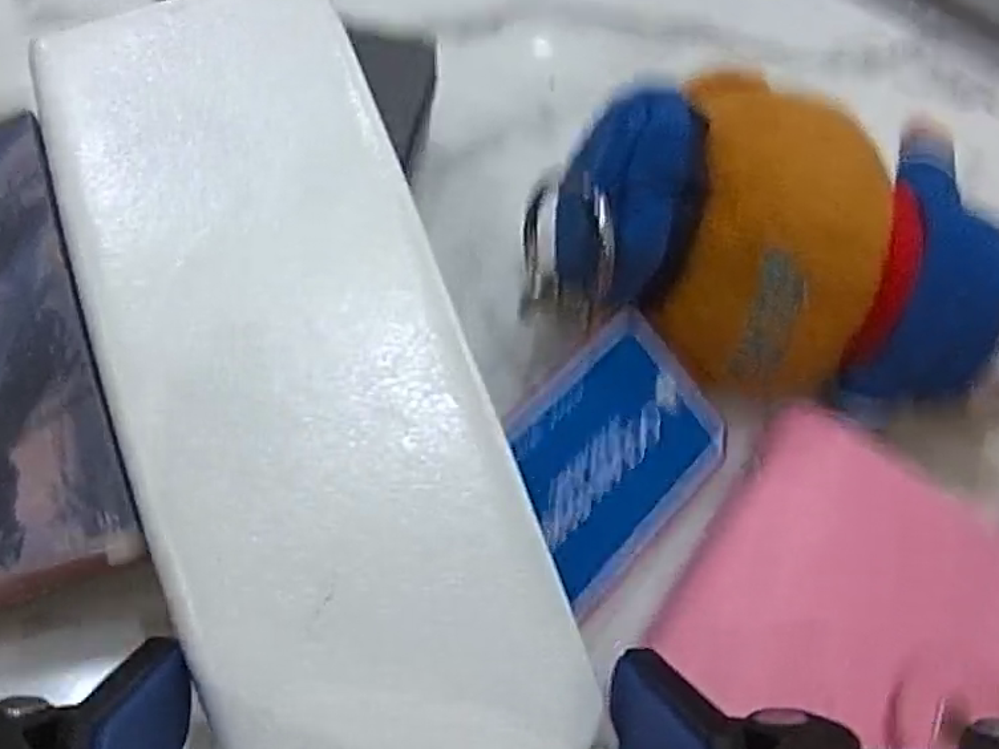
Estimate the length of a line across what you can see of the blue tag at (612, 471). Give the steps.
True size ≈ 3.7 cm
Edges: (538, 395), (664, 525)
Size in the image = sqrt((664 - 538)^2 + (525 - 395)^2) = 181 px
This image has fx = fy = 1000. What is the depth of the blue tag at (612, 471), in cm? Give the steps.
Distance from the camera = focal length * true size / size in the image = 1000 * 3.7 / 181 = 20.4 cm
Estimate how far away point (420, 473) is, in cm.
13.8
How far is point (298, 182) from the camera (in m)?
0.145
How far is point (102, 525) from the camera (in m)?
0.157
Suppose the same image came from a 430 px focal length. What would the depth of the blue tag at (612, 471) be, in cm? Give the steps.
Distance from the camera = focal length * true size / size in the image = 430 * 3.7 / 181 = 8.8 cm
